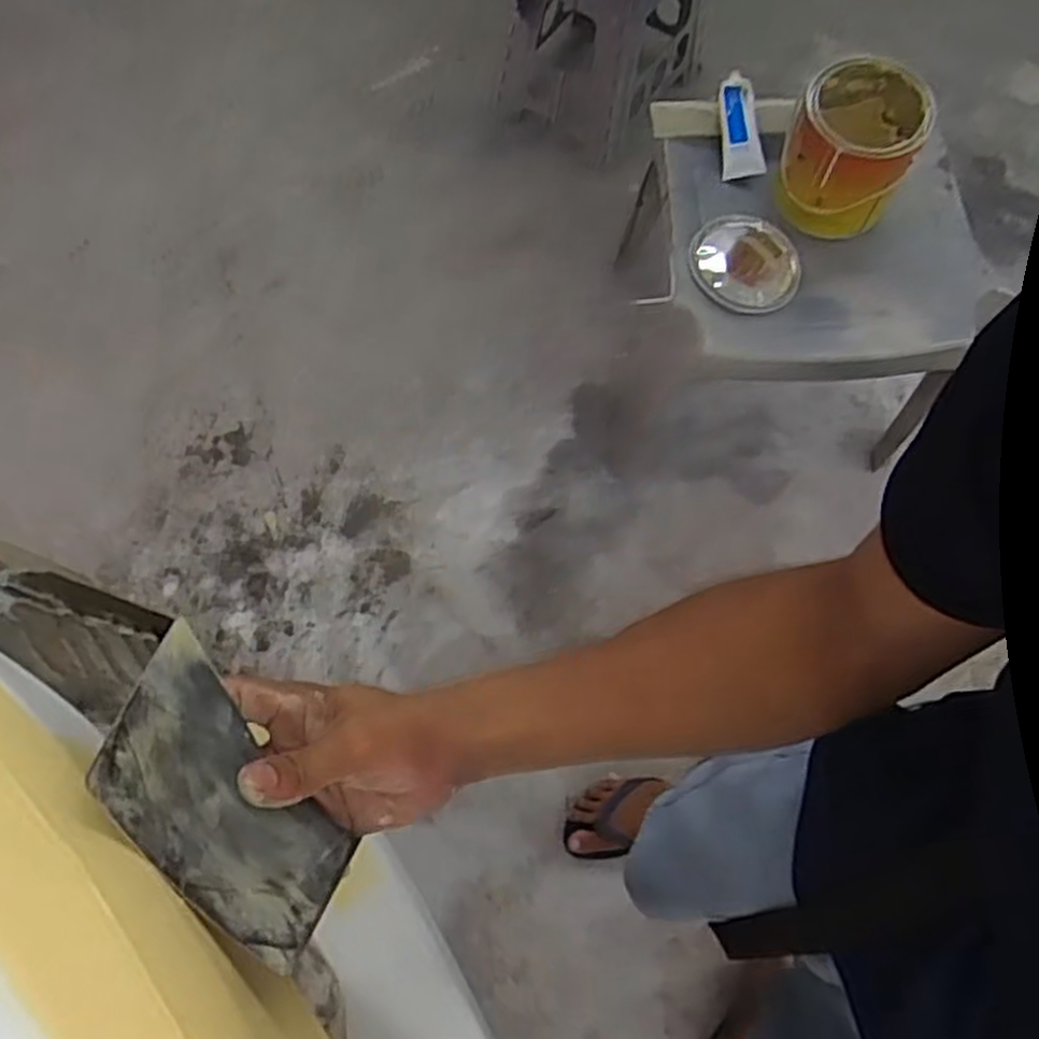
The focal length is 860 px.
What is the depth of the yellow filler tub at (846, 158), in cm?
111.3
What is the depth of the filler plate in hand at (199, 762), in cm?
36.6
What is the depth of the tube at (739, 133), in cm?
118.1
